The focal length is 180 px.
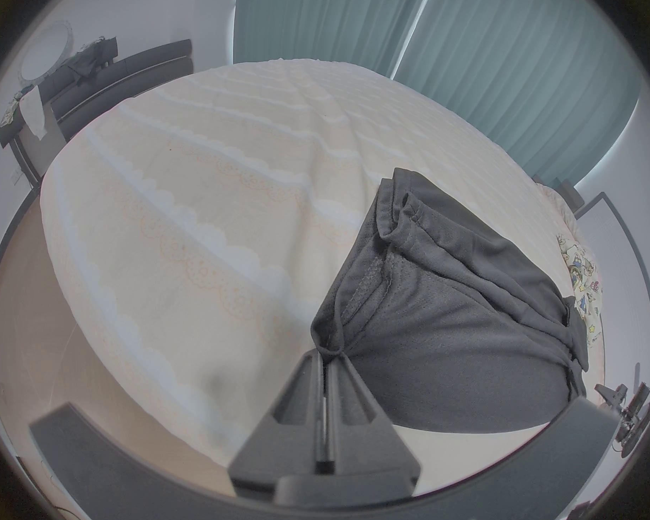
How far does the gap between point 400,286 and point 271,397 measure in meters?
0.099

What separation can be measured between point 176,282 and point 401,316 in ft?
0.451

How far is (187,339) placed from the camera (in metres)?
0.077

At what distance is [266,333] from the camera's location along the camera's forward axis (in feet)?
0.293

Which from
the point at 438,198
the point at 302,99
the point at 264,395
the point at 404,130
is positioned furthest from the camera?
the point at 404,130

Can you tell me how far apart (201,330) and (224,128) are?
0.211 m

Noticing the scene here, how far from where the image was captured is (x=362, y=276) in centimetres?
11.3

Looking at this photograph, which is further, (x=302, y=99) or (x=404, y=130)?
(x=404, y=130)

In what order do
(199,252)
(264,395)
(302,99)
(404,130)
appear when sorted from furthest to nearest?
(404,130), (302,99), (199,252), (264,395)

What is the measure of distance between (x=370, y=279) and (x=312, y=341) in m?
0.051

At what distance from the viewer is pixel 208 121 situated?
16.9cm

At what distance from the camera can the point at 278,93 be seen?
0.246 metres

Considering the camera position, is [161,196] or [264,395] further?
[161,196]

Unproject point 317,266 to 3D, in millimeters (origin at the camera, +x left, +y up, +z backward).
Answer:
(5, -4, -114)

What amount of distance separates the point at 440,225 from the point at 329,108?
0.822ft

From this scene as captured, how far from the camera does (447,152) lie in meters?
0.286

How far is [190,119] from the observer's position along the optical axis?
16.7cm

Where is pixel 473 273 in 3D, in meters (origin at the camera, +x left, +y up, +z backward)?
(-0.135, -0.012, -0.138)

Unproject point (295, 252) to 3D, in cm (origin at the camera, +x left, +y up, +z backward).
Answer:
(1.9, 0.5, -11.5)

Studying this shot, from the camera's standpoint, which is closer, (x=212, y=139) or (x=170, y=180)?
(x=170, y=180)

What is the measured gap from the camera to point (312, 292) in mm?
106

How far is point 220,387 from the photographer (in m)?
0.071

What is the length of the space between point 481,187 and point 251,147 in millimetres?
374
